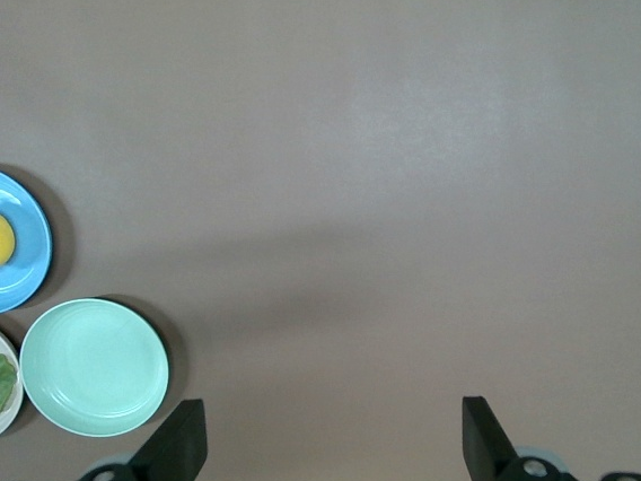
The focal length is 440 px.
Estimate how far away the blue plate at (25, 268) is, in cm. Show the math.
True size ≈ 14.8 cm
Edges: (26, 189), (26, 300)
Size in pixels = 300 - 189 = 111 px
Depth = focal length * true size / size in pixels = 440 * 14.8 / 111 = 58.7 cm
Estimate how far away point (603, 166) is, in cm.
57.1
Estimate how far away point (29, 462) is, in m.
0.632
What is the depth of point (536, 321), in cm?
60.4
